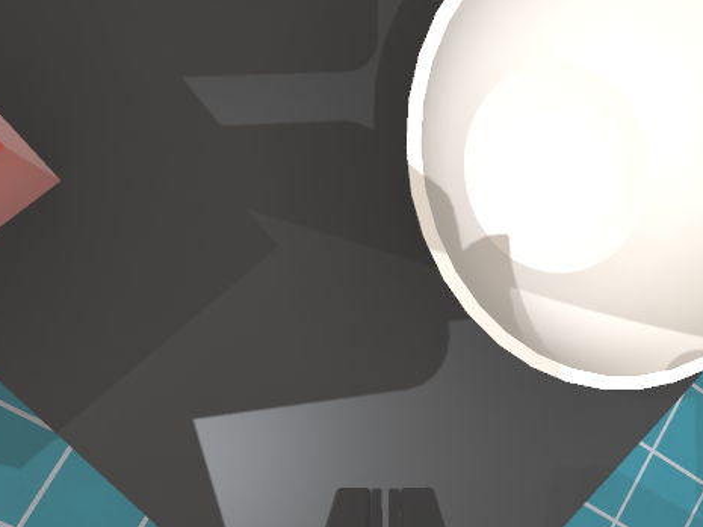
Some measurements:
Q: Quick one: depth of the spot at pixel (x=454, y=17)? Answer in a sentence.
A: The camera sees the spot at pixel (x=454, y=17) at a depth of 0.138 meters.
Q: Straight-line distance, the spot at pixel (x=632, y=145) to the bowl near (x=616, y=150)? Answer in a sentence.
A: The actual distance between the spot at pixel (x=632, y=145) and the bowl near (x=616, y=150) is close to 0.005 meters.
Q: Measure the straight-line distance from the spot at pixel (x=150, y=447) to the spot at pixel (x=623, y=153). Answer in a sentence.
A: A string stretched from the spot at pixel (x=150, y=447) to the spot at pixel (x=623, y=153) would measure 0.141 meters.
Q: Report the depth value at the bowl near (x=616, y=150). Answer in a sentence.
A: The bowl near (x=616, y=150) is at a depth of 0.180 meters.
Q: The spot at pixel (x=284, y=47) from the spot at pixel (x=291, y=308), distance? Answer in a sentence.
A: The vector from the spot at pixel (x=284, y=47) to the spot at pixel (x=291, y=308) has a length of 0.062 meters.
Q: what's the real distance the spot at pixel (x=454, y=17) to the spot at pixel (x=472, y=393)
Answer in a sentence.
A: The straight-line distance between the spot at pixel (x=454, y=17) and the spot at pixel (x=472, y=393) is 0.092 meters.
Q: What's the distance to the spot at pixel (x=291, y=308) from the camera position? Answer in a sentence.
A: The camera sees the spot at pixel (x=291, y=308) at a depth of 0.164 meters.
